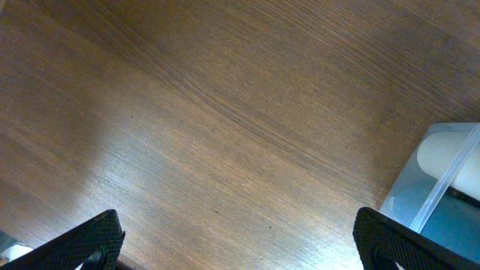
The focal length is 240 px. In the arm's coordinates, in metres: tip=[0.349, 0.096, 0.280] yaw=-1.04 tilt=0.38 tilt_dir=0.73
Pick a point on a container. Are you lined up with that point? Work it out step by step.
Container: pixel (439, 168)
Where the gripper would land: (253, 142)
Offset right in the image ≈ 0.222 m
Offset up in the image ≈ -0.018 m
Image right, in the arm's axes = (cos(yaw), sin(yaw)) = (cos(-1.04), sin(-1.04)) = (0.506, -0.862)
Image up, in the arm's axes = (-sin(yaw), cos(yaw)) = (0.862, 0.506)
Move = offset right × image right + offset up × image up = 0.222 × (0.506, -0.862) + (-0.018) × (0.862, 0.506) = (0.097, -0.200) m
Target = tip + move = (0.349, 0.096) + (0.097, -0.200) = (0.446, -0.104) m
Distance to move = √(0.097² + (-0.200)²) = 0.222 m
Lined up (within 0.02 m)? 0.222 ≥ 0.02, so no
